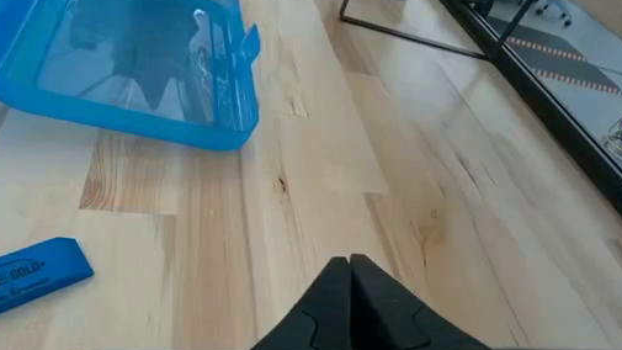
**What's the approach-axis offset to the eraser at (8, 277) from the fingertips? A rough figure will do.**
About 33 mm.

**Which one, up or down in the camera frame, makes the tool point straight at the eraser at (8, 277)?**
Down.

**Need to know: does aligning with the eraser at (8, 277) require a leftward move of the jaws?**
Yes.

